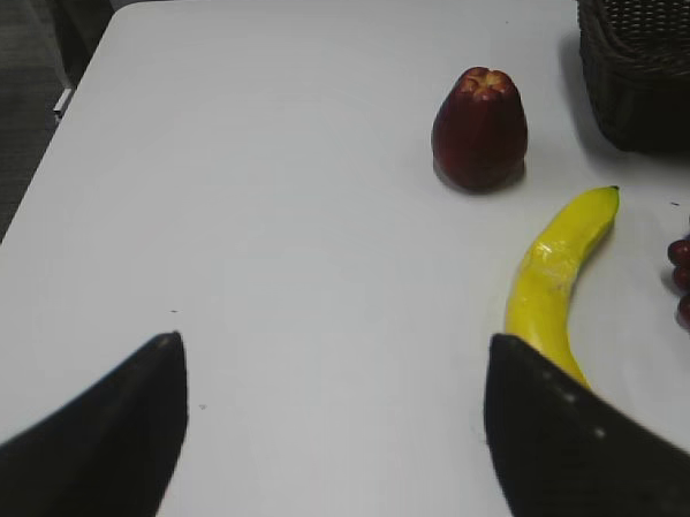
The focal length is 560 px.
left or right for the apple at <478, 134>
right
How far must I push the gripper forward so the fingertips line up with the apple at <478, 134>?
0.312 meters
